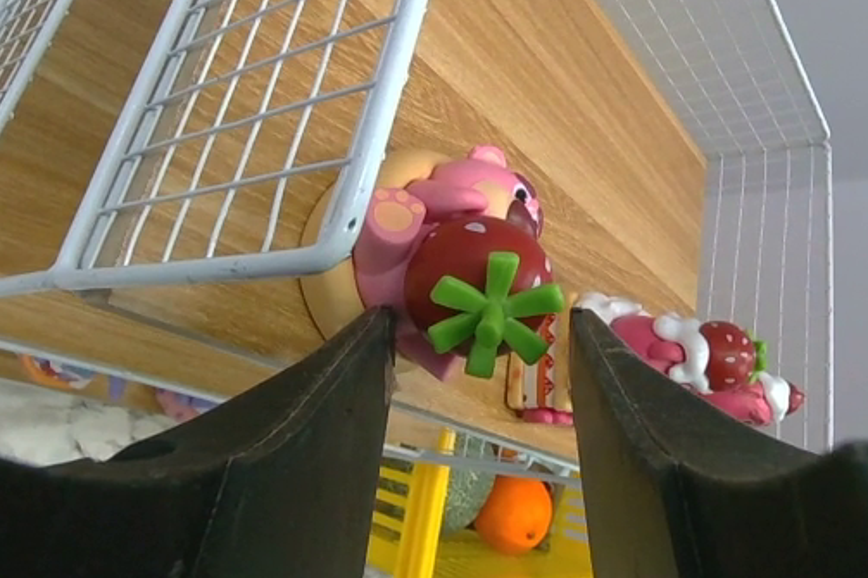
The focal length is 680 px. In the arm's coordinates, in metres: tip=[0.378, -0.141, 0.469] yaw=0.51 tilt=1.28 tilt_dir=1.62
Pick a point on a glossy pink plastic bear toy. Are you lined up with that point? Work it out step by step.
Glossy pink plastic bear toy: at (452, 221)
Going straight down, the gripper lands at: (64, 331)
Gap right in the image ≈ -0.012 m, after correcting for the viewing angle (in raw pixels, the point is right of the landing spot)
Gap up in the image ≈ 0.021 m
Image right, in the arm's axes = (cos(yaw), sin(yaw)) = (cos(0.51), sin(0.51)) = (0.873, 0.488)
Image up, in the arm's axes = (-sin(yaw), cos(yaw)) = (-0.488, 0.873)
Move = gap right × image right + gap up × image up = -0.012 × (0.873, 0.488) + 0.021 × (-0.488, 0.873) = (-0.021, 0.012) m
Target = tip + move = (0.378, -0.141) + (-0.021, 0.012) = (0.357, -0.129) m
Distance to move = √((-0.021)² + 0.012²) = 0.024 m
Lined up (within 0.02 m)? 0.024 ≥ 0.02, so no
